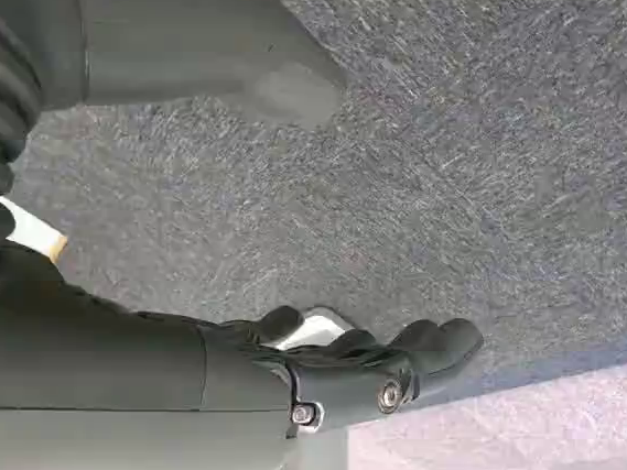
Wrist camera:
Q1. Could you estimate how far the spot at pixel x=258, y=271 is from the camera?
A1. approx. 1.118 metres

Q2. nearer the camera? the spot at pixel x=442, y=424 or the spot at pixel x=252, y=272
A2. the spot at pixel x=252, y=272

Q3. The spot at pixel x=433, y=276 or the spot at pixel x=506, y=143, which one's closer?
A3. the spot at pixel x=506, y=143

